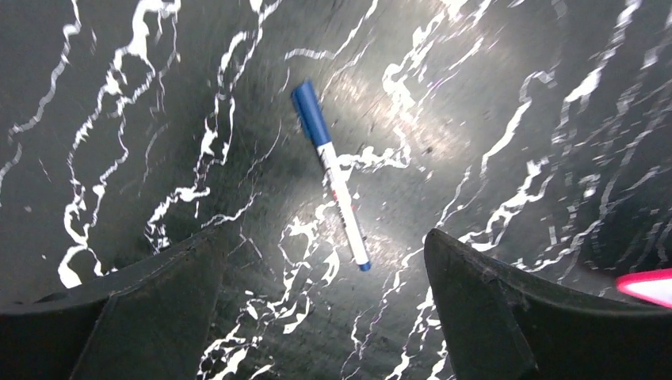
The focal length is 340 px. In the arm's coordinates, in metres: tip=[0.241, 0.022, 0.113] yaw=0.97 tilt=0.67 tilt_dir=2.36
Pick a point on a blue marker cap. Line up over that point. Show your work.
Blue marker cap: pixel (304, 96)
Spot straight below the gripper: (306, 187)
Error right in the image ≈ -0.001 m
Error up in the image ≈ 0.062 m
Image right, in the arm's axes = (cos(yaw), sin(yaw)) = (cos(0.97), sin(0.97)) = (0.565, 0.825)
Image up, in the arm's axes = (-sin(yaw), cos(yaw)) = (-0.825, 0.565)
Move = error right · image right + error up · image up = -0.001 · (0.565, 0.825) + 0.062 · (-0.825, 0.565) = (-0.052, 0.034) m
New position = tip + move = (0.241, 0.022) + (-0.052, 0.034) = (0.189, 0.056) m
Length of the move = √((-0.052)² + 0.034²) = 0.062 m
Lined up already (within 0.02 m)? 0.062 ≥ 0.02, so no
